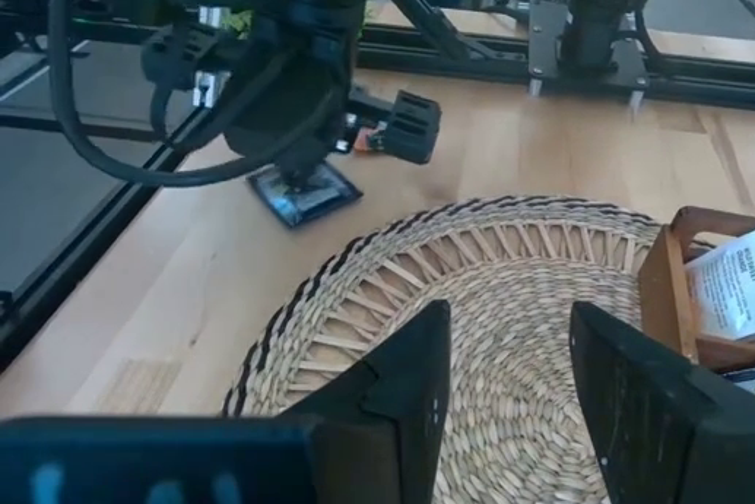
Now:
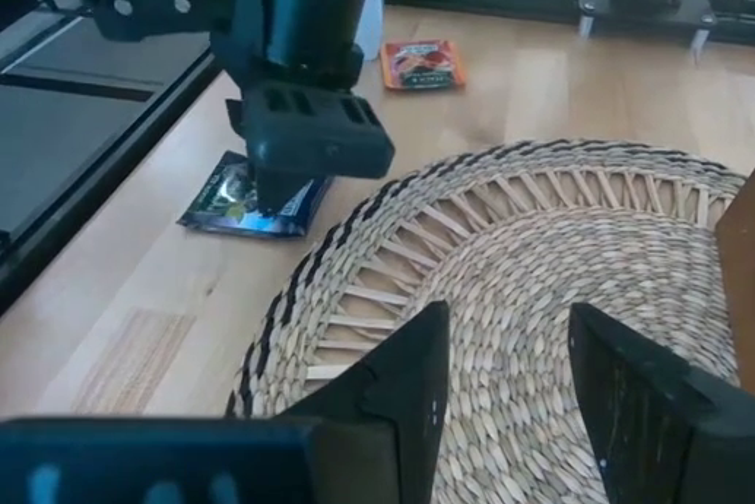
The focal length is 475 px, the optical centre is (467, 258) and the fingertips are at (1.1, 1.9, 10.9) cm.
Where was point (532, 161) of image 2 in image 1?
[481, 216]
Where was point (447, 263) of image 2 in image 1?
[403, 312]
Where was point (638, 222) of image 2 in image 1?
[572, 271]
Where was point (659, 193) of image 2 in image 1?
[592, 243]
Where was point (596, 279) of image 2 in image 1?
[532, 323]
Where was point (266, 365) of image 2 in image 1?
[243, 408]
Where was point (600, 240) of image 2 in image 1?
[538, 287]
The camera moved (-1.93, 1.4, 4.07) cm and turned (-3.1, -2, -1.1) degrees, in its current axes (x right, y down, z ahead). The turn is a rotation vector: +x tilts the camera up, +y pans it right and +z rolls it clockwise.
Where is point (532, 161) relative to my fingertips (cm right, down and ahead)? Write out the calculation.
Same point in image 1: (481, 216)
Lens distortion: small
With the camera's turn undone = (481, 216) rotated by (3.1, 2, 1.1) degrees = (499, 190)
Parallax in x = 499 - 532 = -33 px
Pixels from centre = 499 - 467 = 32 px
Depth = (focal length × move right - pixels from centre × move ahead) / parallax = (475 × (-1.93) - 32 × 4.07) / (-33) = (-916.75 - 130.24) / (-33) = -1046.99 / (-33) = 31.7 cm
Right of the camera = (x - centre x) × depth / focal length = (532 - 467) × 31.7 / 475 = 4.3 cm
Down from the camera = (y - centre y) × depth / focal length = (161 - 258) × 31.7 / 475 = -6.5 cm
From the fingertips = (right, down, depth) - fingertips = (4.3, -6.5, 31.7) - (1.1, 1.9, 10.9) = (3.2, -8.4, 20.8) cm
Would the fingertips close on that exact spot? no
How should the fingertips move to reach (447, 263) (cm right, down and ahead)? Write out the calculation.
Same point in image 1: (403, 312)
Lens distortion: small
With the camera's turn undone = (403, 312) rotated by (3.1, 2, 1.1) degrees = (419, 285)
Parallax in x = 419 - 447 = -28 px
Pixels from centre = 419 - 467 = -48 px
Depth = (focal length × move right - pixels from centre × move ahead) / parallax = (475 × (-1.93) - (-48) × 4.07) / (-28) = (-916.75 - (-195.36)) / (-28) = -721.39 / (-28) = 25.8 cm
Right of the camera = (x - centre x) × depth / focal length = (447 - 467) × 25.8 / 475 = -1.1 cm
Down from the camera = (y - centre y) × depth / focal length = (263 - 258) × 25.8 / 475 = 0.3 cm
From the fingertips = (right, down, depth) - fingertips = (-1.1, 0.3, 25.8) - (1.1, 1.9, 10.9) = (-2.2, -1.6, 14.9) cm
Would the fingertips close on that exact spot? no
